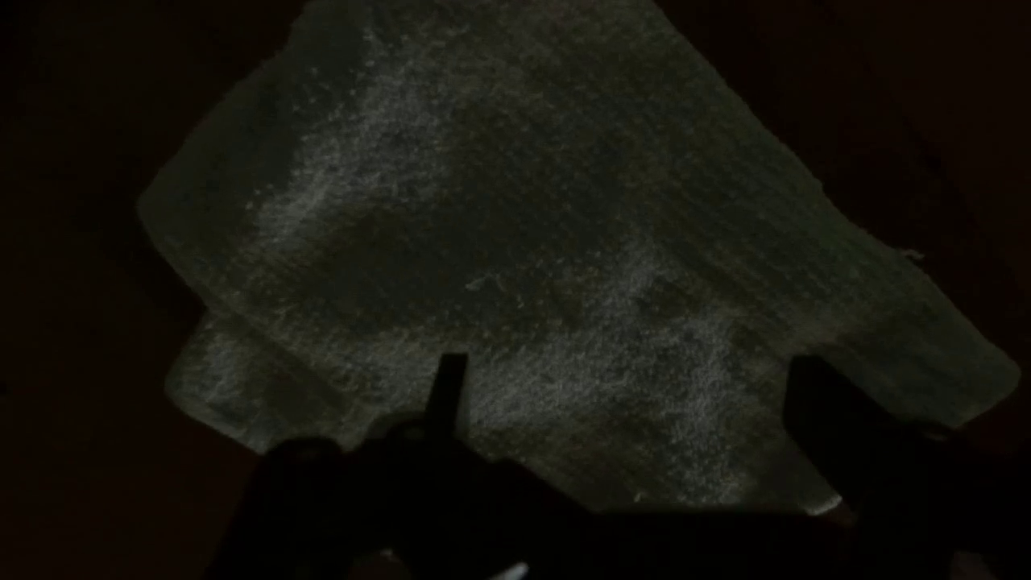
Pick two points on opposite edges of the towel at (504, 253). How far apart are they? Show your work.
True span ≈ 24.2 cm
Edges: (160, 249), (906, 258)
Span in pixels = √((906 − 160)² + (258 − 249)²) = 746 px
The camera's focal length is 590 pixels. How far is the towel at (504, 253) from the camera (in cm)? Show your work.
Depth = focal length × true span / span in pixels = 590 × 24.2 / 746 = 19.1 cm
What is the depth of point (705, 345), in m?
0.202
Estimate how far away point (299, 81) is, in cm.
17.9
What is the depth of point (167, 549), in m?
0.254
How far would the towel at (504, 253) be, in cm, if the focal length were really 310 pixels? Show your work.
Depth = focal length × true span / span in pixels = 310 × 24.2 / 746 = 10.1 cm
